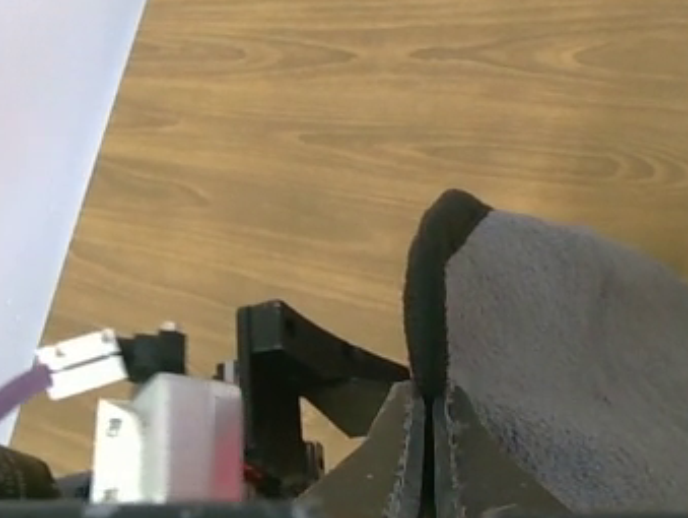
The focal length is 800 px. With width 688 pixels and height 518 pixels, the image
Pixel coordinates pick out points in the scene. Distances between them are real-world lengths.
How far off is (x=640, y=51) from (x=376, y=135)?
0.21 metres

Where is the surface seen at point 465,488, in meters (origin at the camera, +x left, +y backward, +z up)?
(-0.012, -0.080, -0.023)

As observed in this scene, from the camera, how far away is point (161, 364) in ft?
0.78

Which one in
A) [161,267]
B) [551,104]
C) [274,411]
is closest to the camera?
[274,411]

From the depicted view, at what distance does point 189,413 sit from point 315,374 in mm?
89

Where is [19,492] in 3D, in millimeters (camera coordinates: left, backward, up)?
(102, -262, -74)

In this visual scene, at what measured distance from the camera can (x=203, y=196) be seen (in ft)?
2.36

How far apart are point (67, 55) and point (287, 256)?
1.104 feet

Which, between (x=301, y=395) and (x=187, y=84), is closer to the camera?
(x=301, y=395)

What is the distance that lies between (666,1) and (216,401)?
0.43m

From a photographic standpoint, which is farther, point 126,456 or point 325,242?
point 325,242

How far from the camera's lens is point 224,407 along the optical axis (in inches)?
9.25

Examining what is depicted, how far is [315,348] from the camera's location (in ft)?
1.02

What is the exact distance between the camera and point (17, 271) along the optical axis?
0.81m

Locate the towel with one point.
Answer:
(630, 376)

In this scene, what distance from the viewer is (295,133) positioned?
0.67 meters

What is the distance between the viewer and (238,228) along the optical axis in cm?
68.7

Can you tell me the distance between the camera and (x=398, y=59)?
627mm
